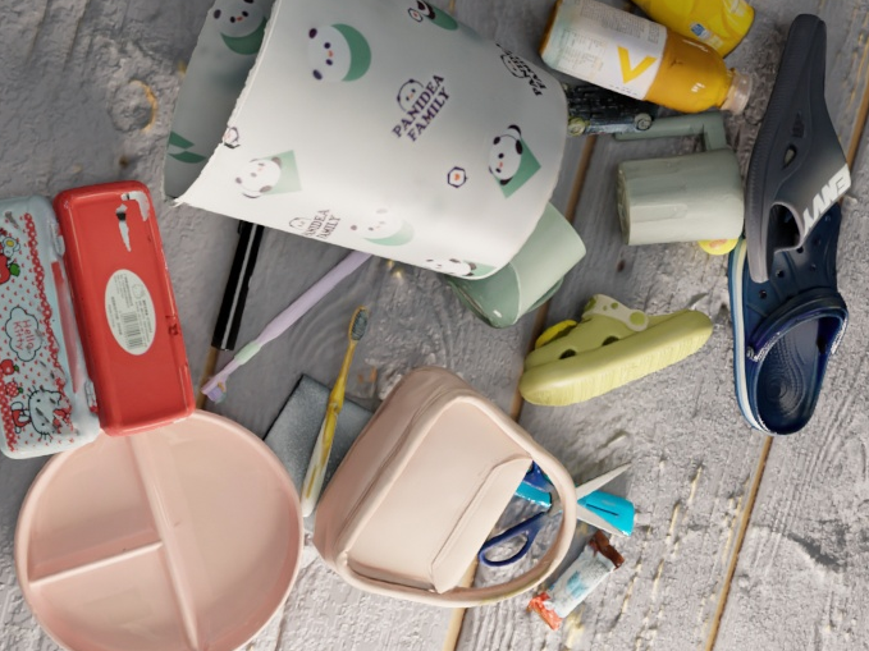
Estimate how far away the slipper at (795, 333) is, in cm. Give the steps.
Edges: (839, 204), (755, 429)
Real size across the view ≈ 23.4 cm
Size in the image = √((839 − 755)² + (429 − 204)²) = 240 px
Focal length ≈ 1170 px
Depth = focal length × real size / size in the image = 1170 × 23.4 / 240 = 114.1 cm
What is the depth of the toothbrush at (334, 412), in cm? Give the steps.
Edges: (364, 308), (302, 517)
Real size across the view ≈ 18.8 cm
Size in the image = √((364 − 302)² + (517 − 308)²) = 218 px
Depth = focal length × real size / size in the image = 1170 × 18.8 / 218 = 100.9 cm
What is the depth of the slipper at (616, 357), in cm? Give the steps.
Edges: (520, 394), (707, 314)
Real size across the view ≈ 18.9 cm
Size in the image = √((707 − 520)² + (394 − 314)²) = 203 px
Depth = focal length × real size / size in the image = 1170 × 18.9 / 203 = 108.9 cm
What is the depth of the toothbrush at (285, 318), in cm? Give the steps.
Edges: (206, 397), (360, 251)
Real size across the view ≈ 18.2 cm
Size in the image = √((360 − 206)² + (397 − 251)²) = 212 px
Depth = focal length × real size / size in the image = 1170 × 18.2 / 212 = 100.4 cm
